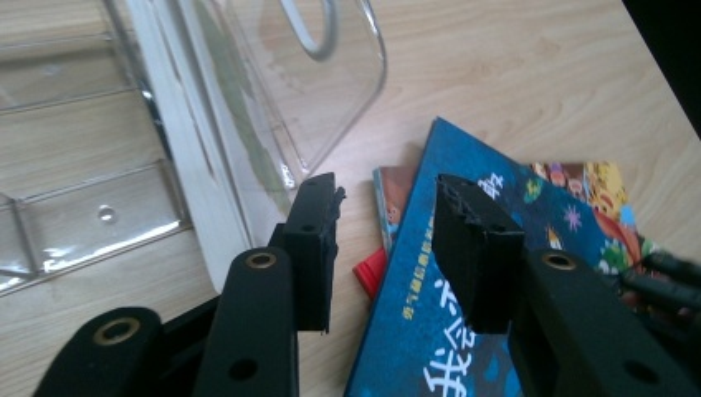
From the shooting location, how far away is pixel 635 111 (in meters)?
0.428

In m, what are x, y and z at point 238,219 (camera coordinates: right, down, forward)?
(-0.037, 0.007, 0.120)

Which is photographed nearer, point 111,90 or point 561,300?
point 561,300

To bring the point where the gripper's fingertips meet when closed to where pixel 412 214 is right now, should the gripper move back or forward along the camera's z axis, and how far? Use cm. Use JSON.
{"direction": "forward", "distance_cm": 13.8}

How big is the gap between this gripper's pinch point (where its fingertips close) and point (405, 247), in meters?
0.135

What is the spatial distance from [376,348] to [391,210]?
9.1cm

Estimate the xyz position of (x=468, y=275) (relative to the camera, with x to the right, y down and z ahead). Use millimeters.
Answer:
(28, 18, 82)

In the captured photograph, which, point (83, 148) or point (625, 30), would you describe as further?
point (625, 30)

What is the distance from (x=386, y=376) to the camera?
0.705ft

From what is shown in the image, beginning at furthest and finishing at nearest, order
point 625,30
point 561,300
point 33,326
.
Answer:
point 625,30 → point 33,326 → point 561,300

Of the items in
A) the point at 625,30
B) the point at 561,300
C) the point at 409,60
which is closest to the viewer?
the point at 561,300

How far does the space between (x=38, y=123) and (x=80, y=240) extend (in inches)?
3.00

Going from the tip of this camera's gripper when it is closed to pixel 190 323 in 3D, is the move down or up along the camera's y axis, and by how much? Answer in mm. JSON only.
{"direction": "down", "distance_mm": 17}

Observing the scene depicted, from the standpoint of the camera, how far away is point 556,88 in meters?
0.388

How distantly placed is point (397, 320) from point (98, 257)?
182 millimetres

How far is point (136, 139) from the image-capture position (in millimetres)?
228

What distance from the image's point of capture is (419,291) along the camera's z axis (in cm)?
23.6

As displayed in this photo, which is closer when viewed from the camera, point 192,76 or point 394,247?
point 192,76

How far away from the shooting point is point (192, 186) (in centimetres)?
11.6

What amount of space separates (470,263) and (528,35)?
0.407 meters

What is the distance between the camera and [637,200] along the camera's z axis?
0.387m

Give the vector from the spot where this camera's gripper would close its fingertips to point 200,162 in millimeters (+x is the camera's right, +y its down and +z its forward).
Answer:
(-60, -18, 6)

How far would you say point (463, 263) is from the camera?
8.5 cm

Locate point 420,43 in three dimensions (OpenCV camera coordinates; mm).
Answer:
(68, -145, 335)

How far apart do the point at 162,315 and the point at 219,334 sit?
0.185 metres

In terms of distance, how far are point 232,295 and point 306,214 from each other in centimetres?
2.8

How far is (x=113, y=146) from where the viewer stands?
222 millimetres
